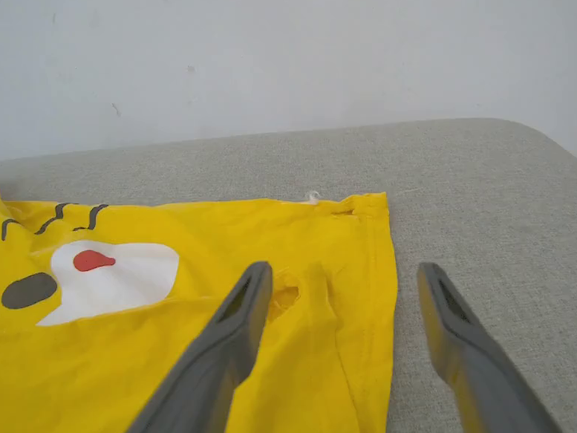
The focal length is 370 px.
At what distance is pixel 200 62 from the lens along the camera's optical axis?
53.8cm

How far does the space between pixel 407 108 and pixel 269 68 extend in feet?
0.71

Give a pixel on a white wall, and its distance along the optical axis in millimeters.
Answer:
[318,34], 506 millimeters

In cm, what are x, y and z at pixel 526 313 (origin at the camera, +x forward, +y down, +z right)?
(19.6, 5.8, 14.0)

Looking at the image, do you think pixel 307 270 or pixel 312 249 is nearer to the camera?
pixel 307 270

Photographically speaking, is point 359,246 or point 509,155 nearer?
point 359,246

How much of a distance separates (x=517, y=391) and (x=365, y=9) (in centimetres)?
52.8

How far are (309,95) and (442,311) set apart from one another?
0.52 m

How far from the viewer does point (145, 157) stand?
16.22 inches

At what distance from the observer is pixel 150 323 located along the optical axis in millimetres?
213

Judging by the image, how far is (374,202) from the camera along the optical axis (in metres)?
0.27

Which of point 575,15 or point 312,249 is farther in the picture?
point 575,15

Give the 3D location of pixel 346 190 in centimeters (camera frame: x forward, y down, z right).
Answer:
(30.9, -2.2, 4.9)

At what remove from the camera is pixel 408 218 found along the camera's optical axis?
27.0 cm

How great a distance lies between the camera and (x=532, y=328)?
0.617 ft

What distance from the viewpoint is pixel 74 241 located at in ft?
0.87

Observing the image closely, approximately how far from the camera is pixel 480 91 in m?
0.54

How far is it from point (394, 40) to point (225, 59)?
0.24 metres
